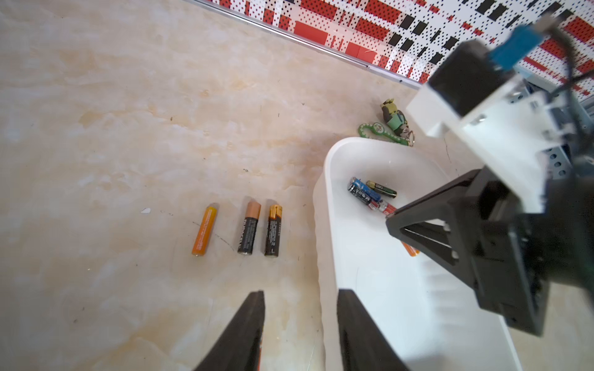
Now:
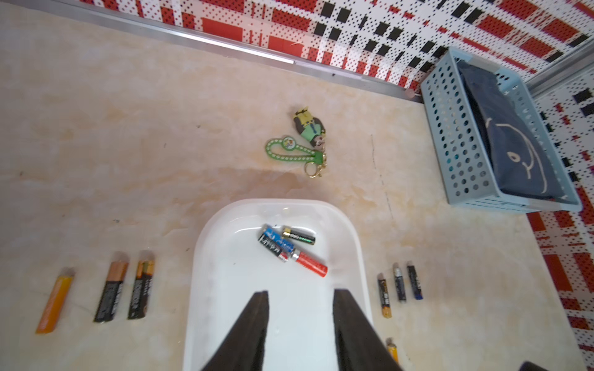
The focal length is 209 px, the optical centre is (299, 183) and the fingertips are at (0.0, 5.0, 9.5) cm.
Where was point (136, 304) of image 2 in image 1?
[274, 242]
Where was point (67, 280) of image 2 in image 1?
[214, 211]
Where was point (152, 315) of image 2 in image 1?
[281, 258]
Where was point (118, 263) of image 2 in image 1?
[254, 203]
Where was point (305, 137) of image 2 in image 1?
[390, 126]
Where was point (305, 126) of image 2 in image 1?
[392, 115]
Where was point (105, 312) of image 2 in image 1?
[249, 244]
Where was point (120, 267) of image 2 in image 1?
[256, 207]
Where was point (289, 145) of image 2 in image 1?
[379, 129]
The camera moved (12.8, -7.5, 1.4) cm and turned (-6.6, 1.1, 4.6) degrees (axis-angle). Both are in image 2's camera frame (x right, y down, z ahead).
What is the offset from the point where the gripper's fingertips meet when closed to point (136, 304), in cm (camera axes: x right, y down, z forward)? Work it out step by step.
Match in image 1: (274, 242)
Lens distortion: small
With the camera's turn undone = (274, 242) rotated by (6.6, -1.1, -4.6) degrees = (274, 219)
Shift in x = 274 - 136 = 138 px
Pixels from centre = 274 - 299 = -25 px
Depth = (focal length * move right - pixels from centre * move ahead) / shift = (209 * 12.8 - (-25) * 1.4) / 138 = (2675.2 - (-35)) / 138 = 2710.2 / 138 = 19.6 cm
Right of the camera ≈ -15.3 cm
Down from the camera ≈ 10.7 cm
From the fingertips = (right, down, depth) - fingertips = (-15.3, 10.7, 19.6) - (0.0, 5.0, 9.5) = (-15.3, 5.7, 10.1) cm
Between the fingers? no
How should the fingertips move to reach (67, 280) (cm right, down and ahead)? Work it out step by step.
Match in image 1: (214, 211)
Lens distortion: small
With the camera's turn undone = (214, 211) rotated by (6.6, -1.1, -4.6) degrees = (212, 194)
Shift in x = 212 - 67 = 145 px
Pixels from centre = 212 - 299 = -87 px
Depth = (focal length * move right - pixels from centre * move ahead) / shift = (209 * 12.8 - (-87) * 1.4) / 145 = (2675.2 - (-121.8)) / 145 = 2797 / 145 = 19.3 cm
Right of the camera ≈ -21.6 cm
Down from the camera ≈ 8.4 cm
From the fingertips = (right, down, depth) - fingertips = (-21.6, 8.4, 19.3) - (0.0, 5.0, 9.5) = (-21.6, 3.4, 9.8) cm
Between the fingers? no
